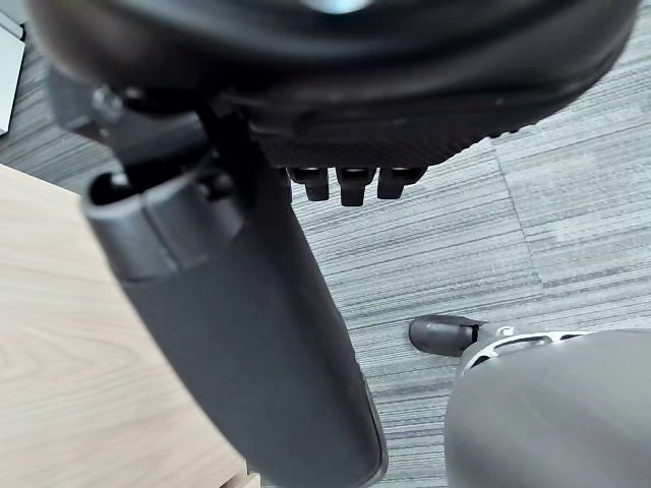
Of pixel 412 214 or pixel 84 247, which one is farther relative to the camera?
pixel 412 214

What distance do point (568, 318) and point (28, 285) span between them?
0.743 metres

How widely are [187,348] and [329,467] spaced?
2.22 inches

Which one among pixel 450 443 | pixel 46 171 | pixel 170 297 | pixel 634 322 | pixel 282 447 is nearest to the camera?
pixel 170 297

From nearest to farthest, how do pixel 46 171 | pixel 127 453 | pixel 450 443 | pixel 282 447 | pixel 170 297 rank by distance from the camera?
pixel 170 297, pixel 282 447, pixel 450 443, pixel 127 453, pixel 46 171

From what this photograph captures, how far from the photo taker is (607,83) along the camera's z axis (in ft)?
1.855

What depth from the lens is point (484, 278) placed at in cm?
56.2

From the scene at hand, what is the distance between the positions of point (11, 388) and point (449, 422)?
39.4cm

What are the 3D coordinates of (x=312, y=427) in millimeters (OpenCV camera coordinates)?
(-5, 47, 80)

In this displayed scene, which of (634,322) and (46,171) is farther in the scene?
(46,171)

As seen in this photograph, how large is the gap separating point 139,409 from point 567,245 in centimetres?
71.2

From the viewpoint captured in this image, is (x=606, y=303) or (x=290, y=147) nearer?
(x=290, y=147)

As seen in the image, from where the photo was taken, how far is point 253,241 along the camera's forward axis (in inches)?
2.38

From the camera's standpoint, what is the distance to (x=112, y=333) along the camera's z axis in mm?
400

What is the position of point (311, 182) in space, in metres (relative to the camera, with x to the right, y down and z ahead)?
(-0.007, -0.025, 0.121)

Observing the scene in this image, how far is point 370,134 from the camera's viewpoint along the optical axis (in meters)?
0.065

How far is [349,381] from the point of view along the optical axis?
9.0cm

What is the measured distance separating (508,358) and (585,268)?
43.3cm

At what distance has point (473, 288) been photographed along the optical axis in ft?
1.850

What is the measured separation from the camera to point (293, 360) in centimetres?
7.2

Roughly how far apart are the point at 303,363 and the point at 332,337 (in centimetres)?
1.3

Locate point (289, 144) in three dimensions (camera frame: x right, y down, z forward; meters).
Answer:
(-0.009, -0.022, 0.067)

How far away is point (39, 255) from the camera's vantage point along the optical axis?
33.6 centimetres
